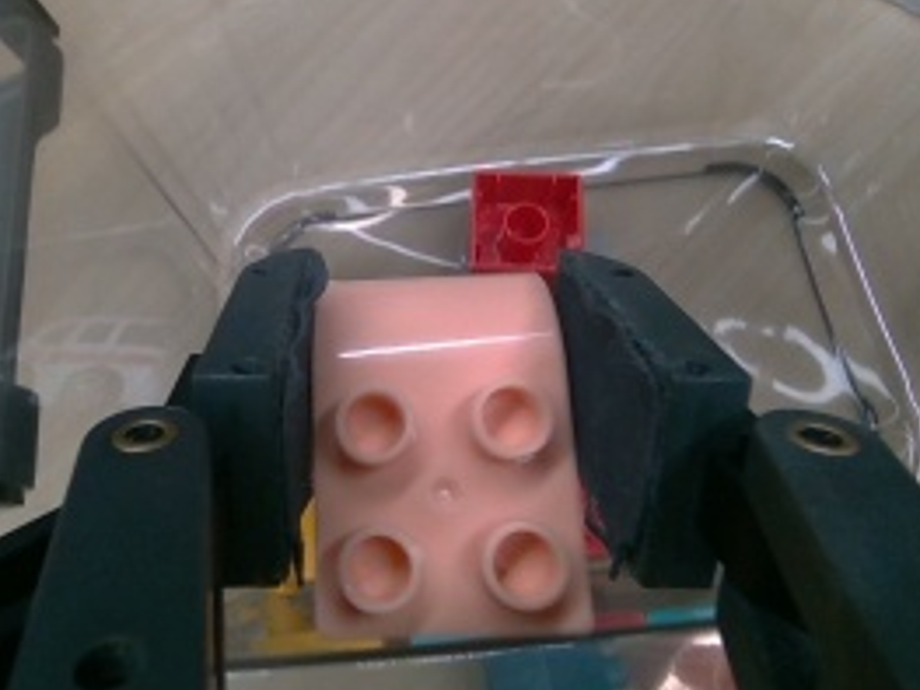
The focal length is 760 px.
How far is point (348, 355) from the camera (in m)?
0.093
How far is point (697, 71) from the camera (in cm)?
26.8
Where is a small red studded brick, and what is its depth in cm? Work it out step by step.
Location: (529, 222)
Edge pixels: (475, 220), (583, 225)
Apparent size = sqrt((583 - 475)**2 + (225 - 220)**2) = 108 px
Physical size ~ 3.1 cm
Depth = focal length * physical size / apparent size = 760 * 3.1 / 108 = 21.8 cm
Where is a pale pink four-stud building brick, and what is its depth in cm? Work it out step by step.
Location: (442, 464)
Edge pixels: (444, 277), (455, 634)
Apparent size = sqrt((455 - 444)**2 + (634 - 277)**2) = 357 px
Physical size ~ 4.2 cm
Depth = focal length * physical size / apparent size = 760 * 4.2 / 357 = 8.9 cm
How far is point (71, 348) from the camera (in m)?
0.145
